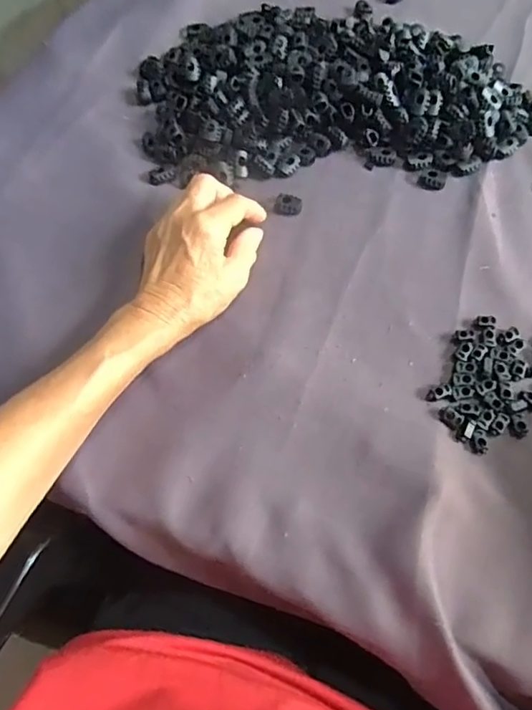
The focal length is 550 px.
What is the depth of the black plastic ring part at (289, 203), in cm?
44.6
